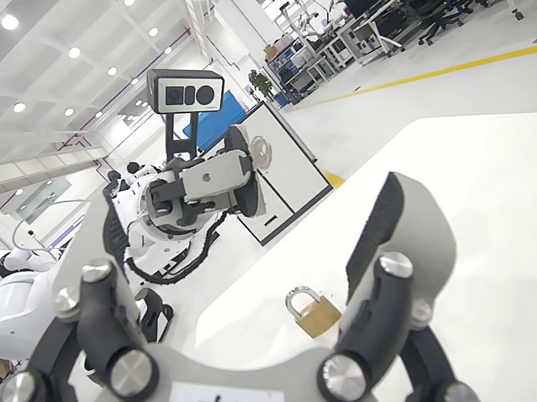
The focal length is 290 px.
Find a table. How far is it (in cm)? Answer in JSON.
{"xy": [500, 208], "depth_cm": 27.6}
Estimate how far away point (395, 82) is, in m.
3.411
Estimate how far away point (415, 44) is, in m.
4.170
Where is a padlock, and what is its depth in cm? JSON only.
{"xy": [312, 312], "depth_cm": 32.2}
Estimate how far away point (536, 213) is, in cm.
24.1
